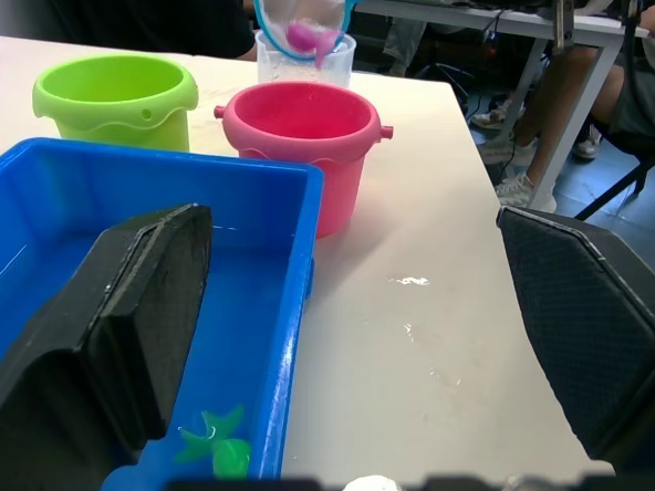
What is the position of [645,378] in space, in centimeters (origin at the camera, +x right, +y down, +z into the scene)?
(4.3, 1.8, 5.7)

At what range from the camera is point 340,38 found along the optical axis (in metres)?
0.36

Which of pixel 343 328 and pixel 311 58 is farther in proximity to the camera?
pixel 311 58

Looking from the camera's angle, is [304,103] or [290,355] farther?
[304,103]

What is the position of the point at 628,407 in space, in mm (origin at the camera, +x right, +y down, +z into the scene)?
(43, 23, 60)

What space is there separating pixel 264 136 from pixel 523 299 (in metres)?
0.22

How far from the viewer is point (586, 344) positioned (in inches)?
2.66

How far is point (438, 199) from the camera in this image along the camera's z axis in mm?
397

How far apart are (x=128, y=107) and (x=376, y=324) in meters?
0.22

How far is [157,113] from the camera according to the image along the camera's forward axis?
302mm

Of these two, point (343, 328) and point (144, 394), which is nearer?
point (144, 394)

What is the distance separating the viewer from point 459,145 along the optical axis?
19.10 inches

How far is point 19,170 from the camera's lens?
252 mm

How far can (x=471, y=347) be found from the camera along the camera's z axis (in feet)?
0.87

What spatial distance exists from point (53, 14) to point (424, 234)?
87.4 centimetres

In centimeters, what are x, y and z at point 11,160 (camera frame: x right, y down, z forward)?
(-18.3, -4.9, 24.7)

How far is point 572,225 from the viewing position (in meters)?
0.07

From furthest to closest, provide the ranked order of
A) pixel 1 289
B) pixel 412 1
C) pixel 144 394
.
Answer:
pixel 412 1 > pixel 1 289 > pixel 144 394

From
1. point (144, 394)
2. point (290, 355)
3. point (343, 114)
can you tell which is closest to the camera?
point (144, 394)

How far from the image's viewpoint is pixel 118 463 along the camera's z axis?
67 millimetres

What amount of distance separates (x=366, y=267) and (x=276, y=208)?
84 millimetres

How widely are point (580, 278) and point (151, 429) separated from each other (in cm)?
7.3

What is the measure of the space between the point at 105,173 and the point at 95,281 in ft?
0.80
